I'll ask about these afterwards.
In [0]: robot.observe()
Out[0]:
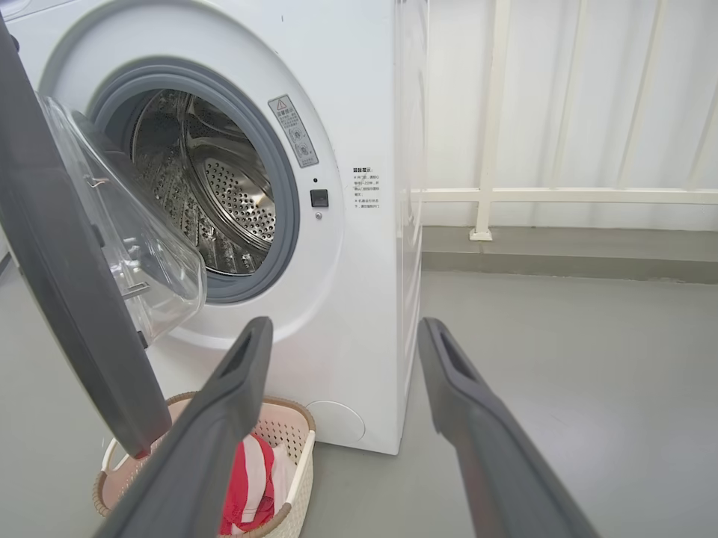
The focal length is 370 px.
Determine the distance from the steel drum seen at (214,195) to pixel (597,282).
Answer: It's about 115.6 centimeters.
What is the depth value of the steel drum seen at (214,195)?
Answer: It's about 89.3 centimeters away.
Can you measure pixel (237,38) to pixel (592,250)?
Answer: About 121.7 centimeters.
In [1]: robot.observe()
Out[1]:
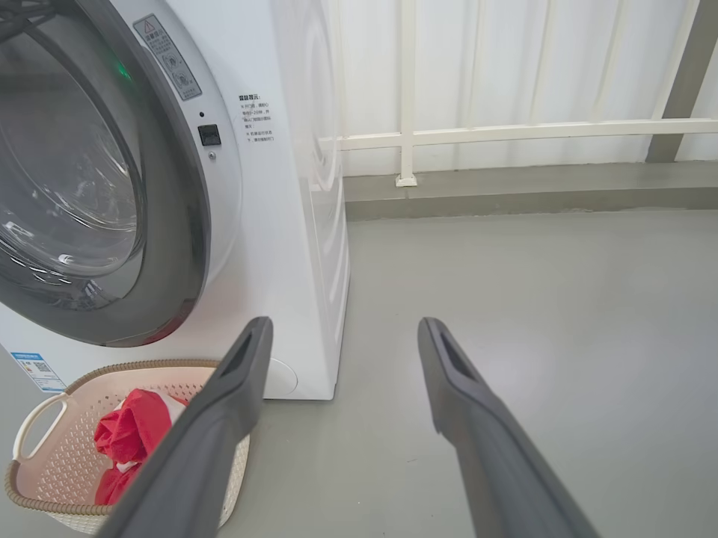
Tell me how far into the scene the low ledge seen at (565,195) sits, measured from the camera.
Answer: Close to 123.3 centimeters.
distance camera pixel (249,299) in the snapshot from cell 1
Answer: Pixel (249,299) in the snapshot from cell 1 sits about 51.6 centimeters away.
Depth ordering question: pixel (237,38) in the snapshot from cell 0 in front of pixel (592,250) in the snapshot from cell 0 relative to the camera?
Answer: yes
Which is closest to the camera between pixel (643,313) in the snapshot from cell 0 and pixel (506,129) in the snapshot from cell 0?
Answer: It looks like pixel (643,313) in the snapshot from cell 0 is nearer.
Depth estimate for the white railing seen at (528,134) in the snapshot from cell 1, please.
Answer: About 128.8 centimeters from the camera.
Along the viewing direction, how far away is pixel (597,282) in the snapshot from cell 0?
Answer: Approximately 118.9 centimeters.
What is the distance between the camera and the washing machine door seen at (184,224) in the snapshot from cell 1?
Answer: About 36.9 centimeters.
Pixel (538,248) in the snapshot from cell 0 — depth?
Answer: 126.9 centimeters or so.
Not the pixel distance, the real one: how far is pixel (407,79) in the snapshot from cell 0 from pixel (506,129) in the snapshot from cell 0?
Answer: 97.8 centimeters
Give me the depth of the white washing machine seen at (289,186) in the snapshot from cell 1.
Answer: Somewhere near 42.7 centimeters.
